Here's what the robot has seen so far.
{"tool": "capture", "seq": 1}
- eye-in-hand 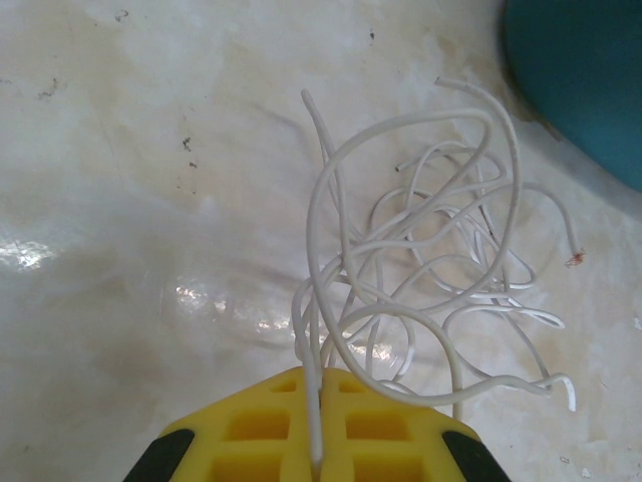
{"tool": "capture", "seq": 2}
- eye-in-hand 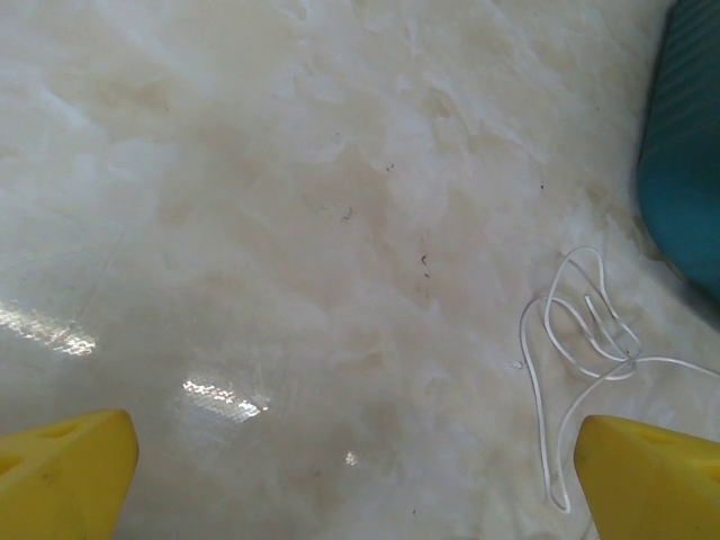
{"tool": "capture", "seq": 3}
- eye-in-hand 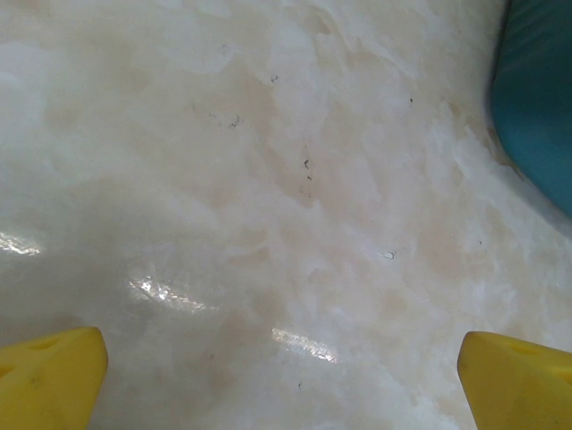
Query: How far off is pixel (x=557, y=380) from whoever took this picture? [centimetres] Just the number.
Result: 6.6
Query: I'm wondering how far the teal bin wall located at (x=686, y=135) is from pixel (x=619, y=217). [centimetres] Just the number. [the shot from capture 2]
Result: 4.7
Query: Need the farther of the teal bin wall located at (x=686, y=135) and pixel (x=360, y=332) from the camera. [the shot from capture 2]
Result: teal bin wall located at (x=686, y=135)
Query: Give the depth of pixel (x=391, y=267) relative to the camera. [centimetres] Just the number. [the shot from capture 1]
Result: 13.5
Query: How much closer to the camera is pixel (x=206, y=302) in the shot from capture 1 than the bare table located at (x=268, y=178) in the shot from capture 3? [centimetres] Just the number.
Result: 3.0
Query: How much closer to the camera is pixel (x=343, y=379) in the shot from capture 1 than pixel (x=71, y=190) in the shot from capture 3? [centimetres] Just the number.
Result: 2.0
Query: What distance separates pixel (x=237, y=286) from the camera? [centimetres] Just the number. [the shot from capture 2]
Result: 13.3
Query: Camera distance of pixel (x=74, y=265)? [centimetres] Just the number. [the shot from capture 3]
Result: 10.1
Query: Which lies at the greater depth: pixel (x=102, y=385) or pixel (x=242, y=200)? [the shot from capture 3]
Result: pixel (x=242, y=200)
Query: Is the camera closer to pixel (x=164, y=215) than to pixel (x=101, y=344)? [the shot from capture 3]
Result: no
